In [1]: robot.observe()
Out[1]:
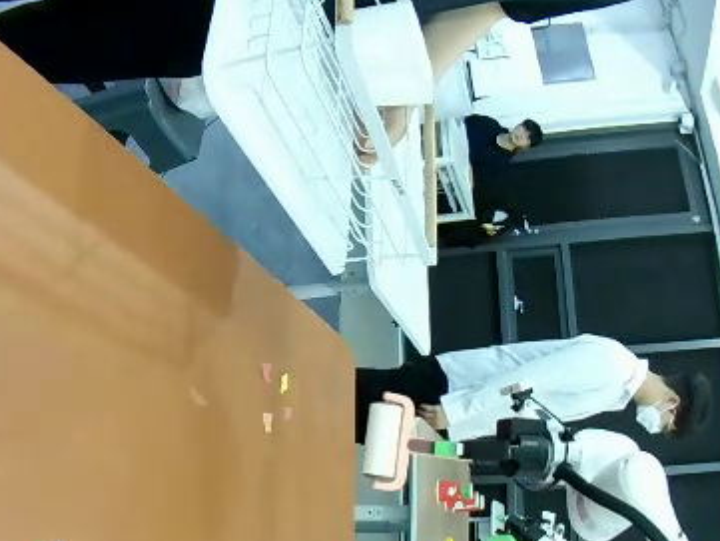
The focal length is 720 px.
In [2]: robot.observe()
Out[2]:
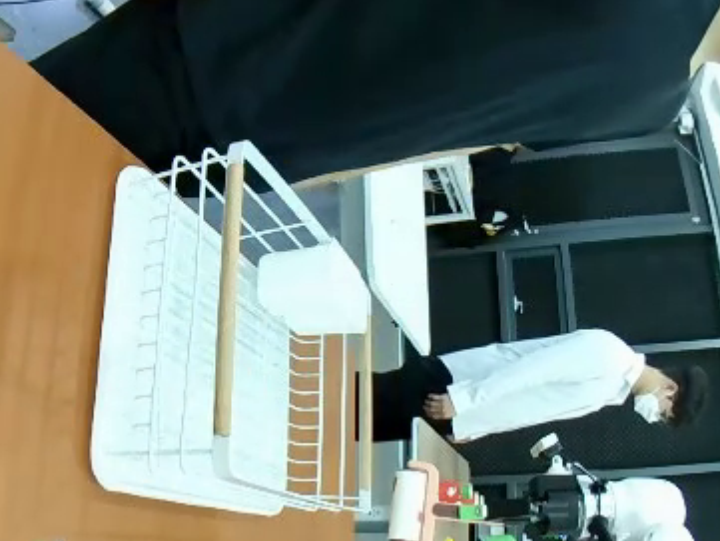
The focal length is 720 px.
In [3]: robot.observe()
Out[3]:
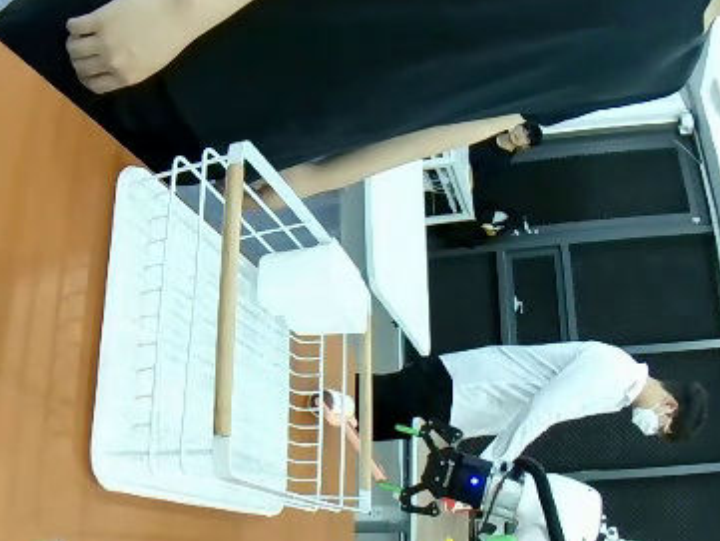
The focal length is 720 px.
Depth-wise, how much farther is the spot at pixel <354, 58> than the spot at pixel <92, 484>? 0.14 metres.
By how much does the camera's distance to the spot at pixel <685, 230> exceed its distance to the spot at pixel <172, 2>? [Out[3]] 3.03 metres.
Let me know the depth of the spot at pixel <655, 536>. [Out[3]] 3.15 metres.
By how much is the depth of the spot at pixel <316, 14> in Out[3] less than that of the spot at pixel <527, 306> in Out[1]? 3.12 metres.
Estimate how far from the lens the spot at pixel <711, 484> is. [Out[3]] 3.14 metres.
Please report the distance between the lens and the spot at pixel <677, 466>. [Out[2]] 3.23 metres.
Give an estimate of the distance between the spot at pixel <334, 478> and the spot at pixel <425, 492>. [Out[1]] 0.97 metres.
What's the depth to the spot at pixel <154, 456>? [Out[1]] 0.65 metres.
